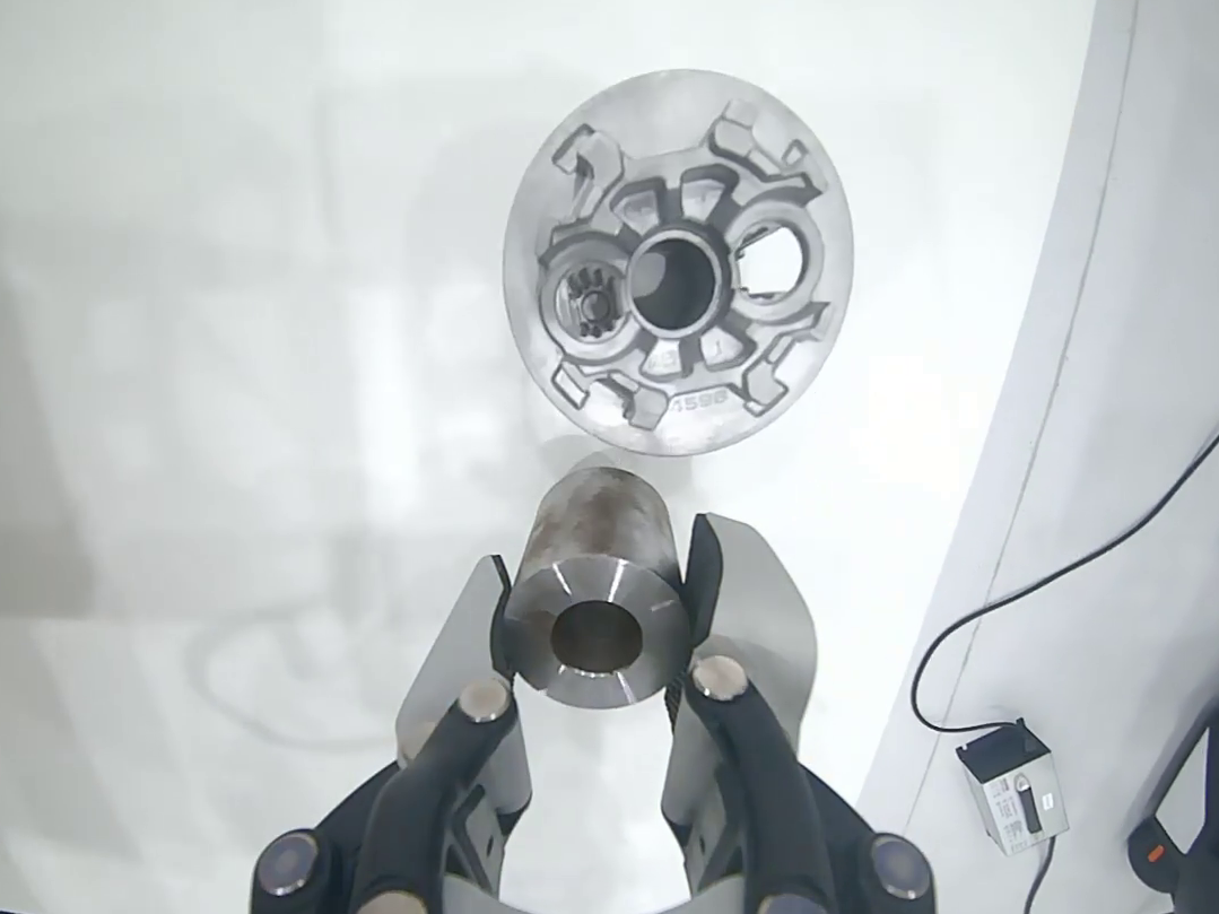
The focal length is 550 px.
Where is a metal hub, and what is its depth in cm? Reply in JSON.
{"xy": [676, 249], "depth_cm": 8.9}
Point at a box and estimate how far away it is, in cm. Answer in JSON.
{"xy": [1008, 766], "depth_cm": 86.0}
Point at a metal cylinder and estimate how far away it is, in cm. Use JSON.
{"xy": [595, 621], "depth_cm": 11.0}
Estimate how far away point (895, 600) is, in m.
0.18
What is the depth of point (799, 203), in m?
0.09
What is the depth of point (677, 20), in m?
0.12
